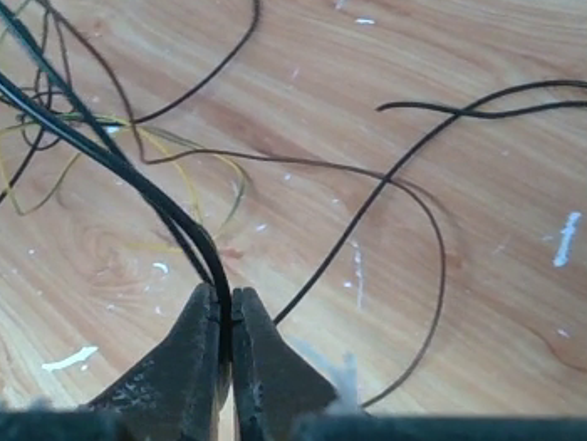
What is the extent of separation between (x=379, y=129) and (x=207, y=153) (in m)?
0.095

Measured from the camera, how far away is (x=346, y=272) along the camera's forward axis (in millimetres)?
314

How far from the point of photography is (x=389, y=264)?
30.9cm

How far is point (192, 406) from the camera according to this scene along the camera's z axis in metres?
0.080

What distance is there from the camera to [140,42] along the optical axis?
0.405 metres

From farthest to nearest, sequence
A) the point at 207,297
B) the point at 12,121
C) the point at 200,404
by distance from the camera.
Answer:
1. the point at 12,121
2. the point at 207,297
3. the point at 200,404

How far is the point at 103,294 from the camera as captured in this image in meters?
0.348

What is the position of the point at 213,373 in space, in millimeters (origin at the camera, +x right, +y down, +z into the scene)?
(-12, 23, 97)

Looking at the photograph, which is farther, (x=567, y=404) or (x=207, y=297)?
(x=567, y=404)

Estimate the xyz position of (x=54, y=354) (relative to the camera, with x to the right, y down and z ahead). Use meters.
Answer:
(-0.130, 0.073, 0.344)

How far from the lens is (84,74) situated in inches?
16.15

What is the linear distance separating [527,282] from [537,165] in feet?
0.181

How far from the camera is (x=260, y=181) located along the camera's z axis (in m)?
0.345

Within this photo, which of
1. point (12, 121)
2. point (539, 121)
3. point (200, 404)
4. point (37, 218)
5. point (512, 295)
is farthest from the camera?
point (12, 121)

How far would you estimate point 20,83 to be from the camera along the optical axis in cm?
42.6

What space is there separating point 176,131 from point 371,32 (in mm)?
121

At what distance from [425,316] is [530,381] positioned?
50 millimetres

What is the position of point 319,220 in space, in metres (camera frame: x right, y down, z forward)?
(0.012, 0.000, 0.327)

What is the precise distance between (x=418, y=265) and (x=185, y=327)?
206 mm

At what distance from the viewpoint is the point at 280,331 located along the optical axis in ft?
1.026

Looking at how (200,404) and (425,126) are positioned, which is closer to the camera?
(200,404)

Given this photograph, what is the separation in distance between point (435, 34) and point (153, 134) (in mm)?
165
